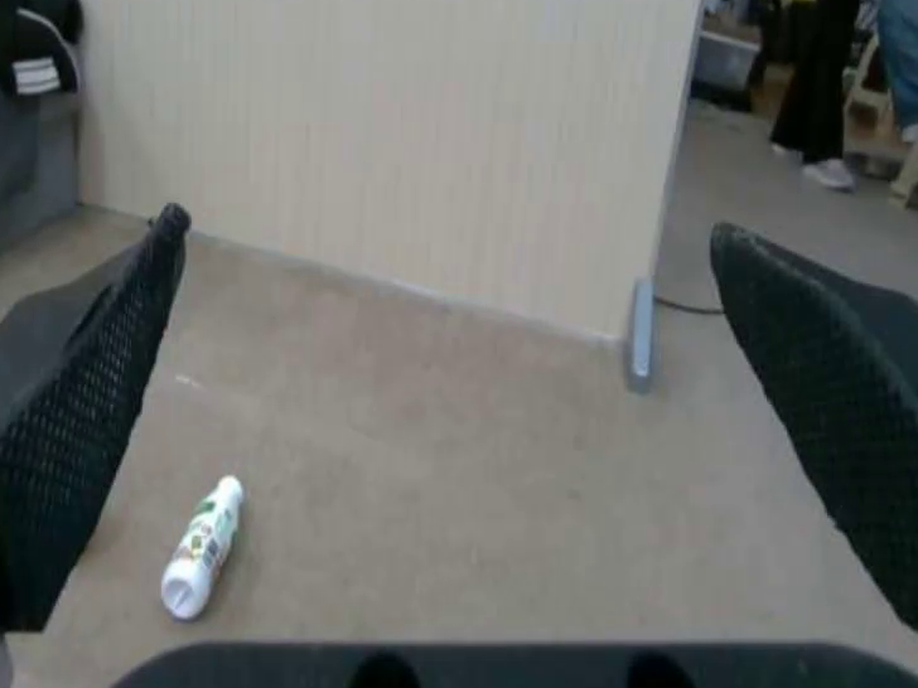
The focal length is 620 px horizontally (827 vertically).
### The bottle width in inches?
2.0

